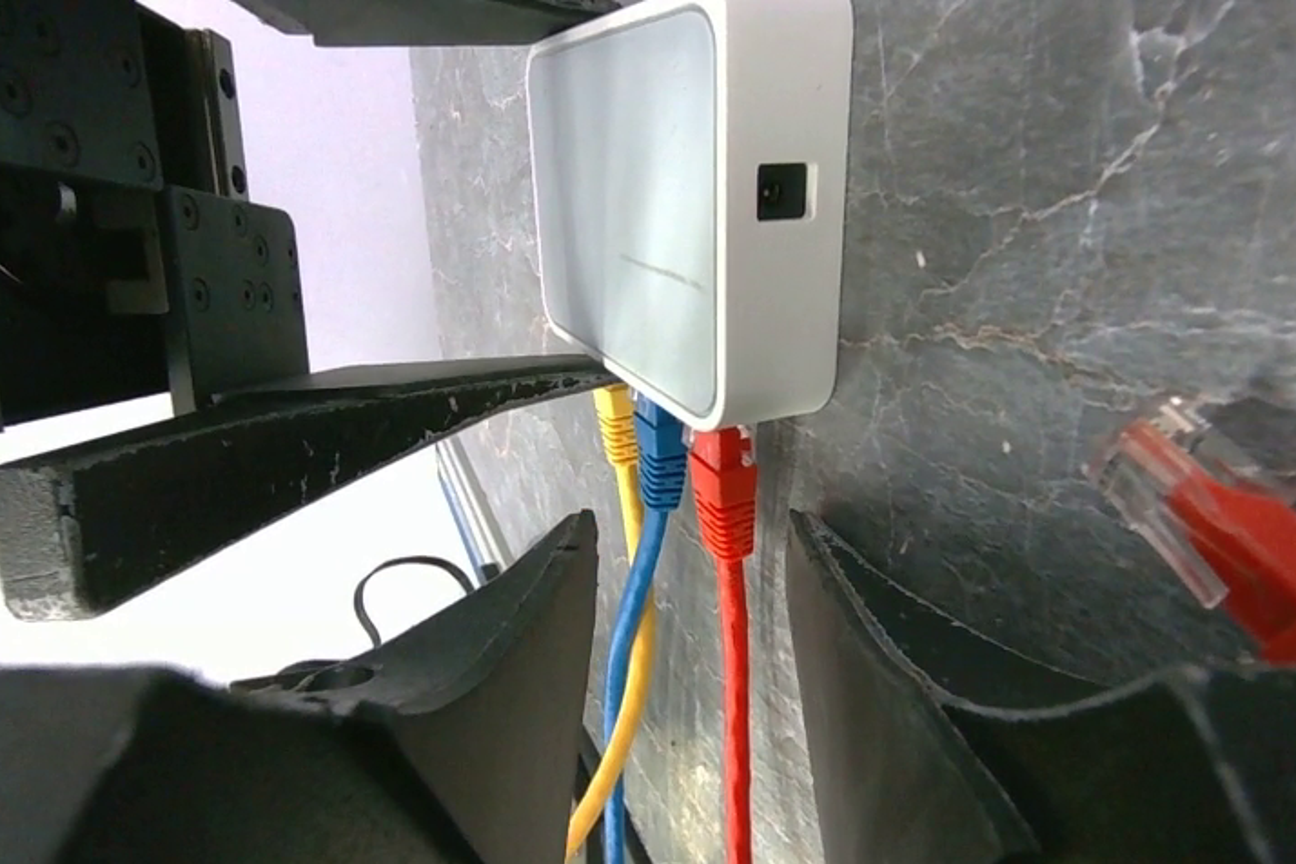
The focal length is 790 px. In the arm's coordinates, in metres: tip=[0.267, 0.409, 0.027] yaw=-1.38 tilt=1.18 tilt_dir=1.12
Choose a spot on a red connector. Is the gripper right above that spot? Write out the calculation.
Red connector: at (721, 449)
Going straight down, the gripper lands at: (727, 521)
Offset right in the image ~ 0.001 m
Offset up in the image ~ 0.015 m
Image right, in the arm's axes = (cos(yaw), sin(yaw)) = (cos(-1.38), sin(-1.38)) = (0.190, -0.982)
Image up, in the arm's axes = (-sin(yaw), cos(yaw)) = (0.982, 0.190)
Move = offset right * image right + offset up * image up = 0.001 * (0.190, -0.982) + 0.015 * (0.982, 0.190) = (0.015, 0.002) m
New position = tip + move = (0.267, 0.409) + (0.015, 0.002) = (0.282, 0.411) m
Distance to move = sqrt(0.015**2 + 0.002**2) = 0.015 m
Lined up (within 0.02 m)? 0.015 < 0.02, so yes
